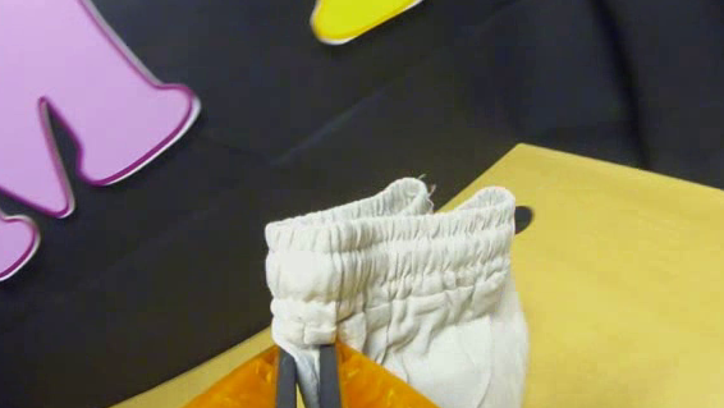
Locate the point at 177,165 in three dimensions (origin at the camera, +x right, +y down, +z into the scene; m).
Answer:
(-0.203, -0.046, 0.418)

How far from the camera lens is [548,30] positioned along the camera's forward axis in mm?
566

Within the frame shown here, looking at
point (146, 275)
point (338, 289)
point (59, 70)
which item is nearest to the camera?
point (338, 289)

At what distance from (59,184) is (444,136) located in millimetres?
504

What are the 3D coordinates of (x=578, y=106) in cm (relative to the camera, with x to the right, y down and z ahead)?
(38.9, -18.0, 63.4)

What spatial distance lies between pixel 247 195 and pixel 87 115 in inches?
8.35

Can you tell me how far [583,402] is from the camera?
0.883 ft

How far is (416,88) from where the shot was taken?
525mm

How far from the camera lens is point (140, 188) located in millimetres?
409

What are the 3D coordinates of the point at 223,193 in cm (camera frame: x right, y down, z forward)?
(-16.0, -1.2, 45.5)

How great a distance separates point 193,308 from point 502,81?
23.06 inches

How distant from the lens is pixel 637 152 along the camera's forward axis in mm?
659

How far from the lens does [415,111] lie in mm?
536

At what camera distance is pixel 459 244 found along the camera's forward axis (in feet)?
0.564

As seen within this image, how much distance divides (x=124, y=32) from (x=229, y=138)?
17.9 cm

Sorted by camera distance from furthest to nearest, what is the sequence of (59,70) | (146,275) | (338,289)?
1. (146,275)
2. (59,70)
3. (338,289)

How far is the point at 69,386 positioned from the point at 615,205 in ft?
2.817

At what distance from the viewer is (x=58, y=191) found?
363mm

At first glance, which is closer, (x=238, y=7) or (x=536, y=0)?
(x=238, y=7)

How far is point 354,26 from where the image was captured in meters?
0.454

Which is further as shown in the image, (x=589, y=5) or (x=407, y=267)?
(x=589, y=5)

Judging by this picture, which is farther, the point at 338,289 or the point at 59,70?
the point at 59,70

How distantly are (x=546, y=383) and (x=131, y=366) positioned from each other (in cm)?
55.0
